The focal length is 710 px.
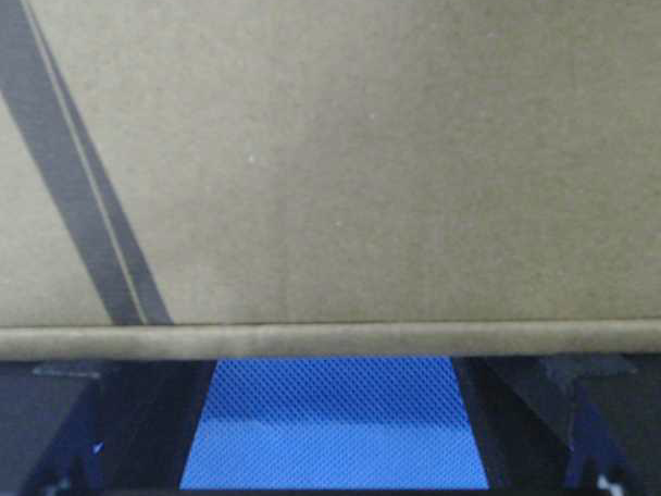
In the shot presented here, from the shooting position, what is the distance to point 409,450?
7.57 inches

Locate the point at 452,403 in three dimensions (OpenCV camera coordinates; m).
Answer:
(0.033, 0.041, 0.188)

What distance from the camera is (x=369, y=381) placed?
0.613ft

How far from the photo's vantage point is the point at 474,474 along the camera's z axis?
19.3cm

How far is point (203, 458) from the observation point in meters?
0.193

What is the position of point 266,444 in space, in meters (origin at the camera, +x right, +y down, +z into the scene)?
(-0.017, 0.054, 0.192)

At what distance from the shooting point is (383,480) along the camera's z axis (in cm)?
19.5

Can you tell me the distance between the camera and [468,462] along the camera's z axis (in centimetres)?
19.2

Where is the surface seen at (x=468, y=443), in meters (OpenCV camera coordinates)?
(0.037, 0.053, 0.191)

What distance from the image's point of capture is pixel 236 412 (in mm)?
190

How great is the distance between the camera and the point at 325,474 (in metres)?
0.195

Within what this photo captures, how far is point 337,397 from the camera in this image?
188 mm
